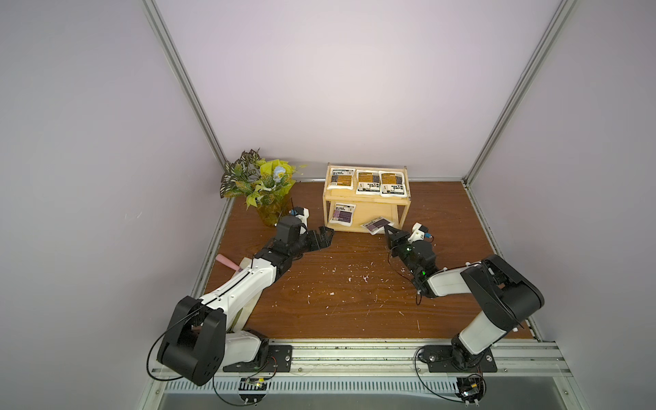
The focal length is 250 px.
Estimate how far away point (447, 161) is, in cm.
116.7
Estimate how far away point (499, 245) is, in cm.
106.0
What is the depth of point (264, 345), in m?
0.67
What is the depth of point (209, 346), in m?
0.41
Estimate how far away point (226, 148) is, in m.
1.14
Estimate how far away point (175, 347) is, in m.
0.43
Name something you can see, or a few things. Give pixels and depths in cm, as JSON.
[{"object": "artificial green leafy plant", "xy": [249, 176], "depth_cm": 102.5}]
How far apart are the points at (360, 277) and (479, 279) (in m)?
0.48
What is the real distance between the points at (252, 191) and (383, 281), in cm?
57.8
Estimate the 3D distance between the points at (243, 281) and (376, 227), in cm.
53.3
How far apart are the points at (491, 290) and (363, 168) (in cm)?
63.1
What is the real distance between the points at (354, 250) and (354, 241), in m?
0.05
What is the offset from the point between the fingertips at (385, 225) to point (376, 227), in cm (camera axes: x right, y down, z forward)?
-2.9, 0.8, 2.0
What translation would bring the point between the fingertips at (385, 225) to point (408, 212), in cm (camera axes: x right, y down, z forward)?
8.3, -4.9, -0.3
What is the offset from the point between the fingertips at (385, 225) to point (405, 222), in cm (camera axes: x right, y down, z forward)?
8.6, -0.9, 4.3
